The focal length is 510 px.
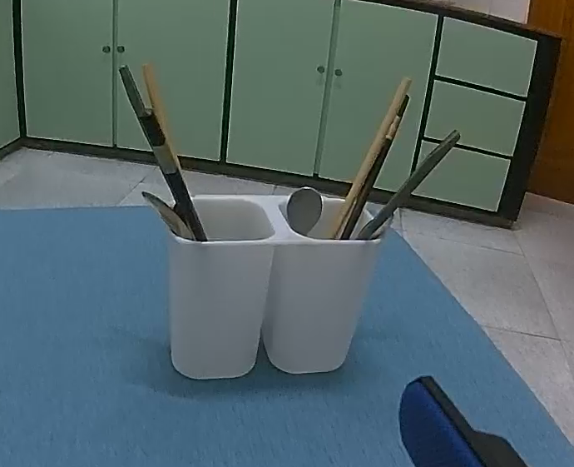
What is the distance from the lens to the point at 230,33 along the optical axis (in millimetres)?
1768

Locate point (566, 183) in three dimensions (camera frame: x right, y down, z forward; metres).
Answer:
(1.477, -0.260, 2.386)

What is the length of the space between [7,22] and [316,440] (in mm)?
2108

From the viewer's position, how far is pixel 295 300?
0.365 metres

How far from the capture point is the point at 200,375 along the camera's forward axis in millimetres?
376

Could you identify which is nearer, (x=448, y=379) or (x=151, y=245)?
(x=448, y=379)

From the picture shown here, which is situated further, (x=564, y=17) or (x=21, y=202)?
(x=564, y=17)

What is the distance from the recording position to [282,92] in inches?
72.60

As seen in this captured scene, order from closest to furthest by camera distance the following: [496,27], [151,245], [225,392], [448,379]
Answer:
[225,392] → [448,379] → [151,245] → [496,27]

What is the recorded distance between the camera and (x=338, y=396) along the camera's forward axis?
383 millimetres

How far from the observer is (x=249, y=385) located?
1.253 ft

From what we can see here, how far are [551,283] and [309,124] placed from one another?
3.494 ft

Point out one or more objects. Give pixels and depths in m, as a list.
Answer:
- white two-compartment utensil holder (279, 294): 0.364 m
- grey spoon (303, 211): 0.398 m

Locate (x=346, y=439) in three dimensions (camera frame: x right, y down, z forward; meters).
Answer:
(0.047, 0.146, 0.346)

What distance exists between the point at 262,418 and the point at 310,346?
68 millimetres

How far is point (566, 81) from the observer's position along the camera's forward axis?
215.3 cm

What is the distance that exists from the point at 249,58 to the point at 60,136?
91.5 cm

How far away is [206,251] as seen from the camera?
0.322m
